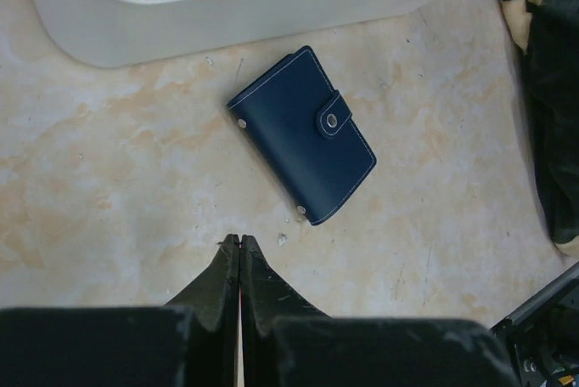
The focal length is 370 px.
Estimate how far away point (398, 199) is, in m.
0.324
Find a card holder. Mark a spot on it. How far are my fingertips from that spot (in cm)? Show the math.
Where the fingertips would meet: at (240, 245), depth ~ 14.9 cm
Card holder: at (290, 111), depth ~ 24.4 cm
Forward = object depth - fingertip depth = 24.4 - 14.9 = 9.5 cm
Right of the fingertips ~ 3.3 cm
Down from the fingertips ~ -7.6 cm
Straight-line distance = sqrt(forward**2 + right**2 + down**2) = sqrt(9.5**2 + 3.3**2 + (-7.6)**2) = 12.6 cm
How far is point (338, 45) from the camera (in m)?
0.297
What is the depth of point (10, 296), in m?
0.177
